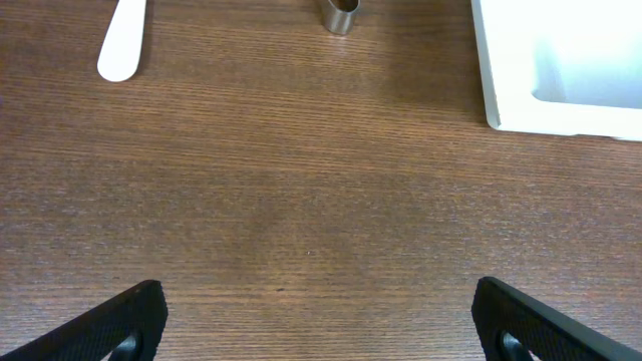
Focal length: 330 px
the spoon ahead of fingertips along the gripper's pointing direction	13 cm
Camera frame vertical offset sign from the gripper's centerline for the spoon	up
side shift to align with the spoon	left: 12 cm
